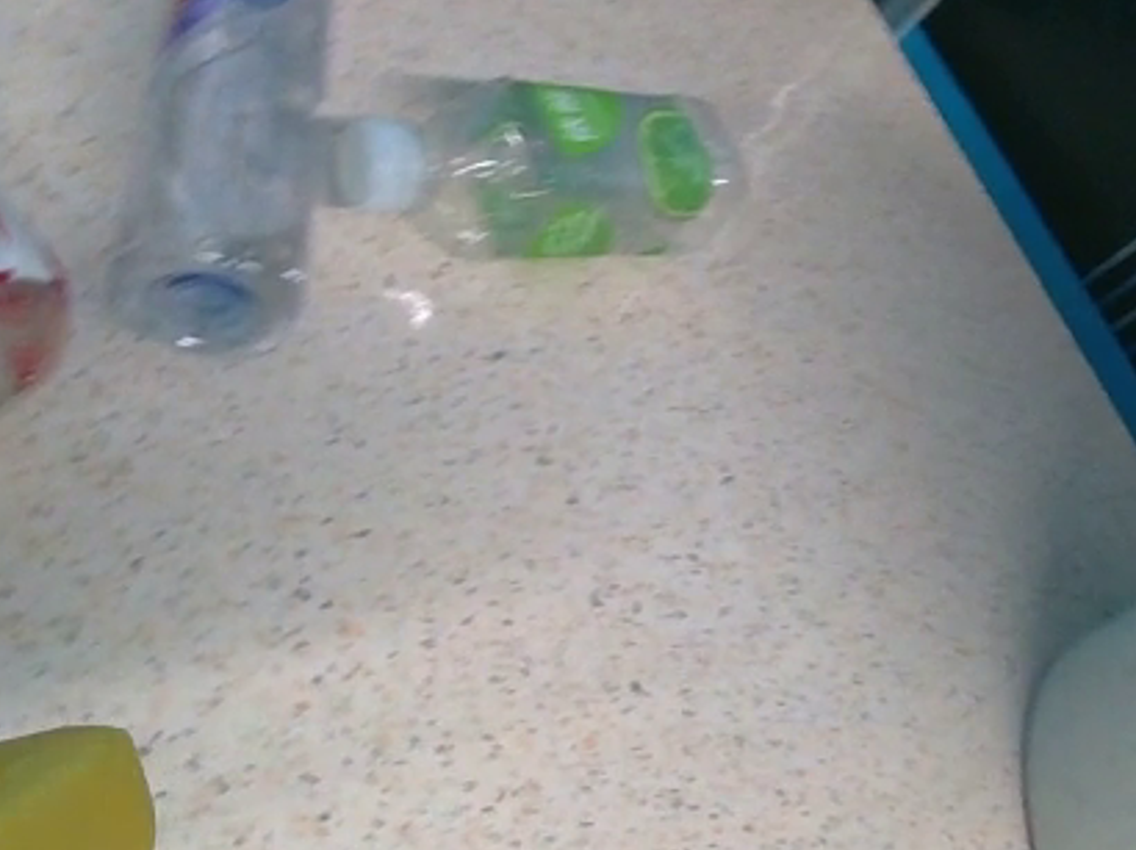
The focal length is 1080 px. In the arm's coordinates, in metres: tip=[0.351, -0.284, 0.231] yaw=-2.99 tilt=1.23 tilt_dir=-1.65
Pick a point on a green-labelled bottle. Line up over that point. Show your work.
Green-labelled bottle: at (569, 170)
Spot straight below the gripper: below the image
Gap right in the image ~ 0.049 m
Gap up in the image ~ 0.276 m
Image right, in the arm's axes = (cos(yaw), sin(yaw)) = (cos(-2.99), sin(-2.99)) = (-0.989, -0.151)
Image up, in the arm's axes = (-sin(yaw), cos(yaw)) = (0.151, -0.989)
Move = gap right * image right + gap up * image up = 0.049 * (-0.989, -0.151) + 0.276 * (0.151, -0.989) = (-0.007, -0.280) m
New position = tip + move = (0.351, -0.284) + (-0.007, -0.280) = (0.344, -0.564) m
Length of the move = sqrt((-0.007)**2 + (-0.280)**2) = 0.280 m
Lined up before moving (within 0.02 m)? 0.280 >= 0.02, so no
